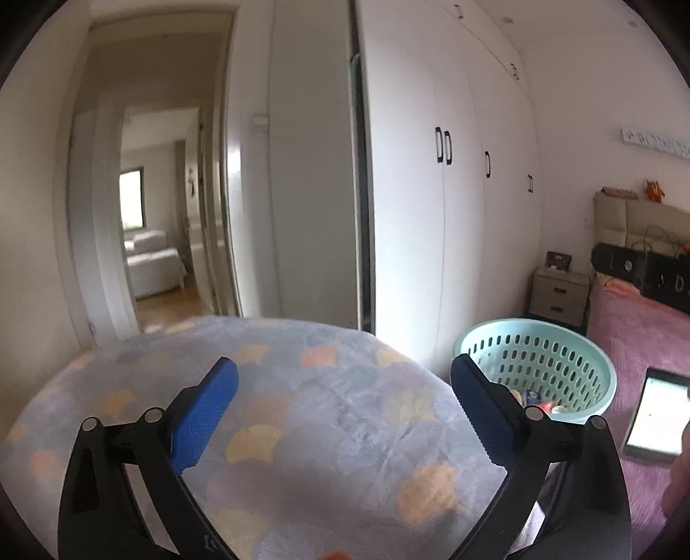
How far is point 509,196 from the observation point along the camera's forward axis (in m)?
1.221

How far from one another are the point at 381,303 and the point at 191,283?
3.481 metres

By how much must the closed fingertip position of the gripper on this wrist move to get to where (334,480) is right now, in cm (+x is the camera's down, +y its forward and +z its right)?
(11.4, 3.0, -0.8)

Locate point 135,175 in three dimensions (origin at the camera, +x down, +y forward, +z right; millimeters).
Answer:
(-2028, 3440, -3892)

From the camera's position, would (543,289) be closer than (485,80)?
No

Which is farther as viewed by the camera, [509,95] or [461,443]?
[509,95]

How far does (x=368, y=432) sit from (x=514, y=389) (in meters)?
0.388

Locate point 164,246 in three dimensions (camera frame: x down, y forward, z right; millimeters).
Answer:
(-645, 3633, -3003)

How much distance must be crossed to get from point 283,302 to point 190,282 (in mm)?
2903

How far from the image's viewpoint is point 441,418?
21.6 centimetres

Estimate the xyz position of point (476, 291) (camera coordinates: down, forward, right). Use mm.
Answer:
(30, 1126, 607)

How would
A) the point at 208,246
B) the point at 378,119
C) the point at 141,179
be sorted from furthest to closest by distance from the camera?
the point at 141,179 → the point at 208,246 → the point at 378,119

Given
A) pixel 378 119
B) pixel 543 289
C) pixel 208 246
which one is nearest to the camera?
pixel 378 119

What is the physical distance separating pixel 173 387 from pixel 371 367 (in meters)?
0.243

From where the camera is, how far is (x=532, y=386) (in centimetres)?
39.6

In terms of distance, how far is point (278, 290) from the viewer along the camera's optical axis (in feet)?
3.846

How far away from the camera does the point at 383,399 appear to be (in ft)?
0.822

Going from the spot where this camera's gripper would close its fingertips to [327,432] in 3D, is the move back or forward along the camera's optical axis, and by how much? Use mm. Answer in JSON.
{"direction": "forward", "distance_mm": 79}

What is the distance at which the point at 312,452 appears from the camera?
18.8cm

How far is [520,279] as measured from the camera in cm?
158.4

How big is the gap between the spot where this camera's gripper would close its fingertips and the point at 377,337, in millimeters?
608

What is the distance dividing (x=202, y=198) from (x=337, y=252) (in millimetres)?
1901

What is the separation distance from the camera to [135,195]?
354.6 cm

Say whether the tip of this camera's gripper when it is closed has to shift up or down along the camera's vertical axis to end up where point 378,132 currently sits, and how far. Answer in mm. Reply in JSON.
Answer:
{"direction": "up", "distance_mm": 409}

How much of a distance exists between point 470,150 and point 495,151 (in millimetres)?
303

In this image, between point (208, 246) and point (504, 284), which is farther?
point (208, 246)

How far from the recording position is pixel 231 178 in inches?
36.57
